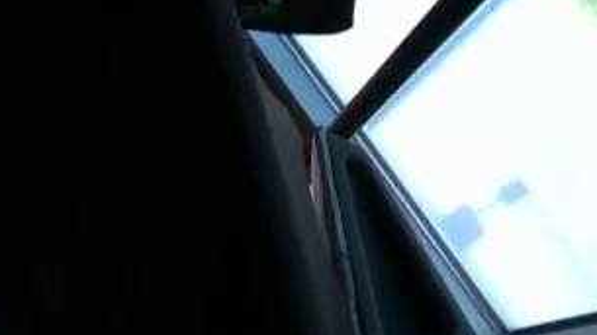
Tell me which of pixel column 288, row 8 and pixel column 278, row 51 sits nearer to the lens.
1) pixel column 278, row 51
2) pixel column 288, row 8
2
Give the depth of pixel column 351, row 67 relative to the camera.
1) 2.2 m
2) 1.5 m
2
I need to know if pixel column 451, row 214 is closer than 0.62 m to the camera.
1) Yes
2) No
2
